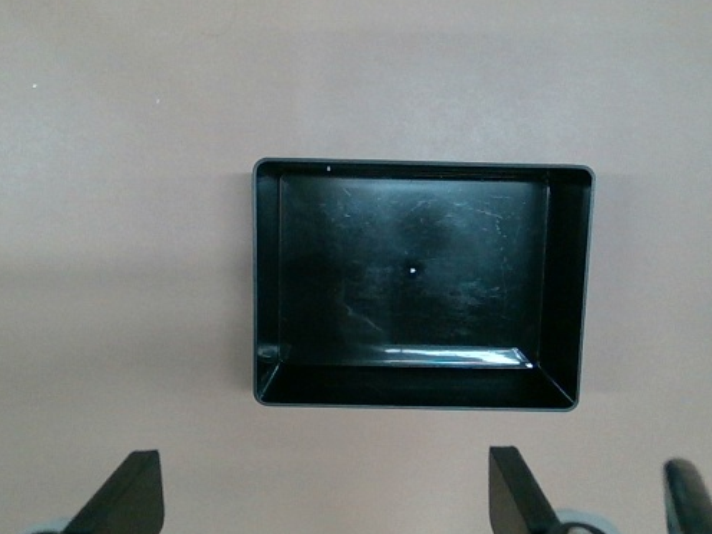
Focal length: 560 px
**Range to the spot at pixel (635, 312)? Reply in plain English.**
Approximately 25.0 inches.

**The spot at pixel (455, 99) and the spot at pixel (513, 422): distance? Reply in plain English.**
Roughly 14.9 inches.

**Estimate how far from the lens the spot at pixel (513, 422) is. Reply in plain English.**
I'd say 25.9 inches.

**Work out how far the spot at pixel (250, 53) is from the camera's viewpoint. Reply in plain English.**
Maybe 23.7 inches.

**Roughly how far is the spot at pixel (29, 82) from the spot at pixel (290, 302) in the actual scene? Reply in plain English.**
Best guess: 14.9 inches.

